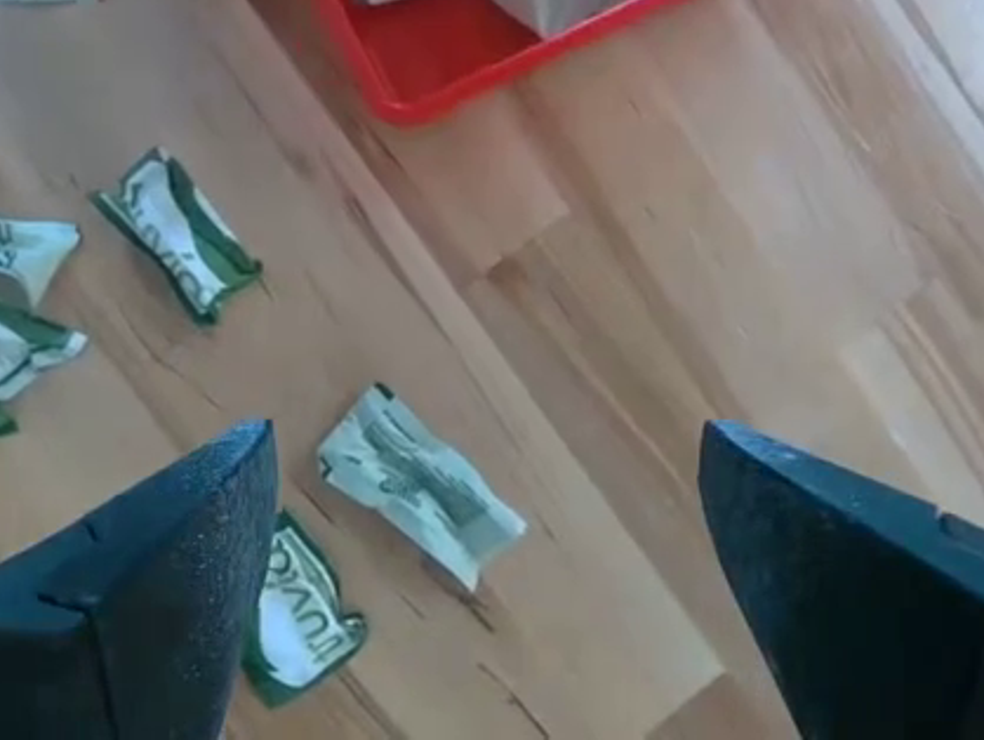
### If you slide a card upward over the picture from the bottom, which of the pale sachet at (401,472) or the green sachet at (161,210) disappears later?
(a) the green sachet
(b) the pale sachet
a

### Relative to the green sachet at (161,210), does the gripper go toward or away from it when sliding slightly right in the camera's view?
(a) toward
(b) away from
b

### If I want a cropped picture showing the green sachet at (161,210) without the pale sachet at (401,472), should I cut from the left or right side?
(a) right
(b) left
a

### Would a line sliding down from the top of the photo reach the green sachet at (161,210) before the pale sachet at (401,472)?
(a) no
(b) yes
b

